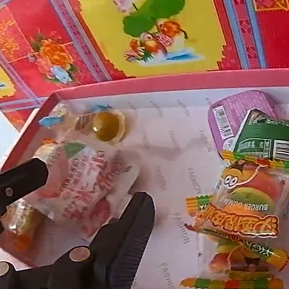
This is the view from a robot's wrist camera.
**depth from camera for the burger gummy packet at pixel (246, 211)
Options: 7.5 in | 5.1 in**
5.1 in

**depth from camera for the pink pouch at pixel (87, 183)
Options: 32.8 in | 3.8 in | 16.0 in | 7.9 in**
7.9 in

**depth from camera for the point at (252, 87)
Options: 18.6 in | 12.2 in | 8.0 in**
8.0 in

**depth from camera for the point at (279, 46)
Options: 6.6 in | 11.7 in**
6.6 in

**depth from camera for the point at (208, 224)
Options: 1.5 in | 5.3 in | 2.8 in**
5.3 in

